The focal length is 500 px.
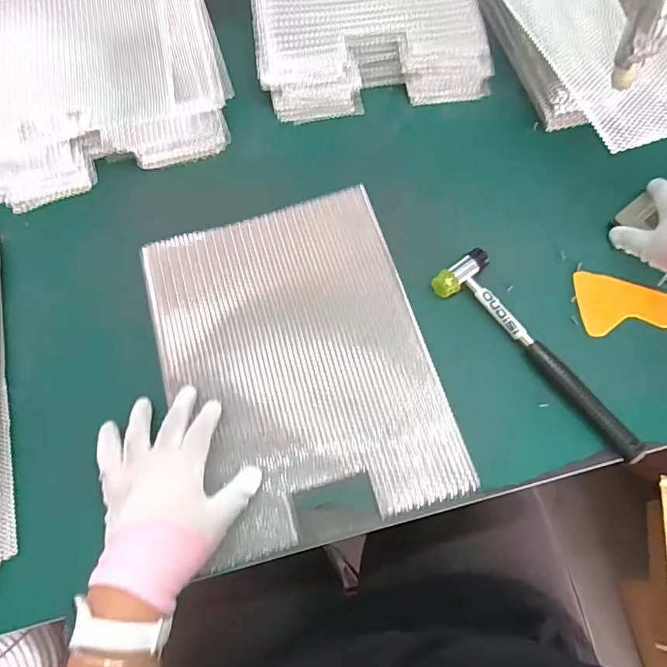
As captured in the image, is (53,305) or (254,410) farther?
(53,305)

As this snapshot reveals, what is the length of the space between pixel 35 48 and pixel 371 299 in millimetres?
456

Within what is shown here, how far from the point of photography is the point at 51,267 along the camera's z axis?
539 millimetres

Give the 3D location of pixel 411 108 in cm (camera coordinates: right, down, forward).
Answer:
(9.4, -27.3, 60.0)

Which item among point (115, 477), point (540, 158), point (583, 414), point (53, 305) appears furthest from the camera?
point (540, 158)

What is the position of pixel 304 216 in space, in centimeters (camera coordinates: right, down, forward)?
(-3.2, -12.7, 53.9)

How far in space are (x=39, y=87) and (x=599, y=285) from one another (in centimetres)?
61.5

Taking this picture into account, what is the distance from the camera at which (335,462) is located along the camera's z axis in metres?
0.450

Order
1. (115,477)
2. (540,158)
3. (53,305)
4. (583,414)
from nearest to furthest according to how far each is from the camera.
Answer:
(115,477), (583,414), (53,305), (540,158)

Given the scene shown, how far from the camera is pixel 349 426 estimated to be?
46.6 cm

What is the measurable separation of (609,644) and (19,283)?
1.269m

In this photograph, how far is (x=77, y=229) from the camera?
0.558 meters

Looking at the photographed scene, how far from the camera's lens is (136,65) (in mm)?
541

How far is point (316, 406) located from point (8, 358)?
30.7 cm

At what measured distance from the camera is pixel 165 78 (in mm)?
538

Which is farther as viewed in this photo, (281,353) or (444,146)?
(444,146)

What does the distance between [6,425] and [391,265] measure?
39.9 cm

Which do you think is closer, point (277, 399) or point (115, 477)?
point (115, 477)

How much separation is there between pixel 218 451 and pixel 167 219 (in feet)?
0.971

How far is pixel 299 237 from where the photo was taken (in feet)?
1.749

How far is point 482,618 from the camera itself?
47.9 cm

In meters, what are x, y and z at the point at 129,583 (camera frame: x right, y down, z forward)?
(-0.142, 0.174, 0.344)

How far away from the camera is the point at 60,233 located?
21.73 inches
